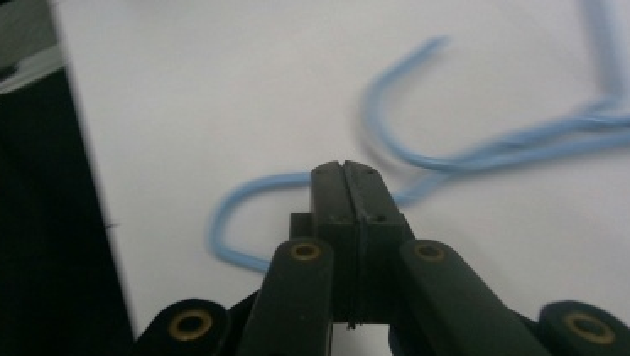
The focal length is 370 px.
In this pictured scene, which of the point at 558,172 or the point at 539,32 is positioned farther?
the point at 539,32

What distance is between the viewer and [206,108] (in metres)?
0.166

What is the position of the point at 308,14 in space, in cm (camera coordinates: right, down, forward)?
(-0.3, -8.2, 18.3)

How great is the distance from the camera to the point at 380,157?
14.7 centimetres

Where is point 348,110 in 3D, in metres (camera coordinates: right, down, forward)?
(0.014, -0.029, 0.157)

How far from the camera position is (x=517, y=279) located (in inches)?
4.87

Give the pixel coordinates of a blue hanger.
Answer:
(218, 226)

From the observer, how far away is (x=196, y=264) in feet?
0.451

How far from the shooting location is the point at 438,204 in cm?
13.7

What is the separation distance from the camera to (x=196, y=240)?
5.56 inches

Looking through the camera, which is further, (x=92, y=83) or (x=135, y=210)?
(x=92, y=83)

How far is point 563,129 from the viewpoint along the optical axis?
14.2cm

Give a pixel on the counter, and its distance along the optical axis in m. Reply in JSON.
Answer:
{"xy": [230, 75], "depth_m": 0.172}

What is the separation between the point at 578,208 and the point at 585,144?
27 mm

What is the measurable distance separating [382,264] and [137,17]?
0.193 meters

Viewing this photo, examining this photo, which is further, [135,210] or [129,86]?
[129,86]

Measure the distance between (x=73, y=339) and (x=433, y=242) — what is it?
0.755 ft

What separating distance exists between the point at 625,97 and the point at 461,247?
0.093m

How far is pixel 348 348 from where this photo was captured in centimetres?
12.1
